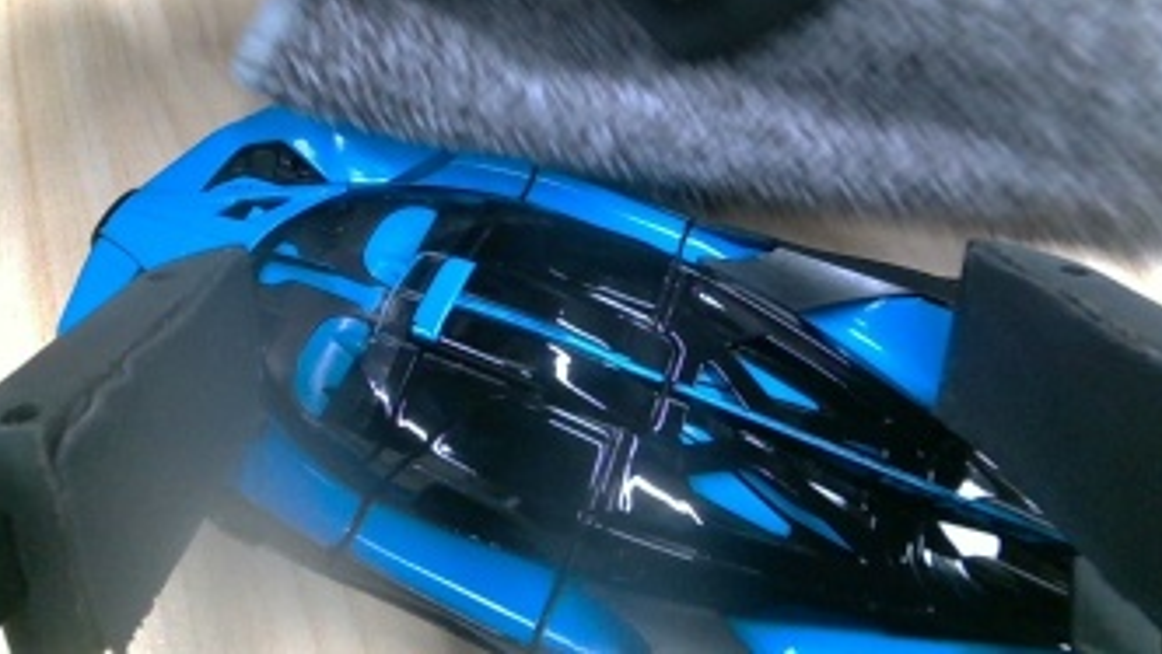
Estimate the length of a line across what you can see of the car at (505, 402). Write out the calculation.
Actual span ≈ 12.0 cm
Endpoints: (79, 284), (1073, 561)
Span in pixels = √((1073 - 79)² + (561 - 284)²) = 1032 px
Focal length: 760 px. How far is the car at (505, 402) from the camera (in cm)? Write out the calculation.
Distance = focal length · actual span / span in pixels = 760 · 12.0 / 1032 = 8.8 cm
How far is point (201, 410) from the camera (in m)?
0.072
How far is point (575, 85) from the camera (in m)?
0.108
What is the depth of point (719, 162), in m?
0.110
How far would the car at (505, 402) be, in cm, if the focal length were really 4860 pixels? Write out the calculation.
Distance = focal length · actual span / span in pixels = 4860 · 12.0 / 1032 = 56.5 cm
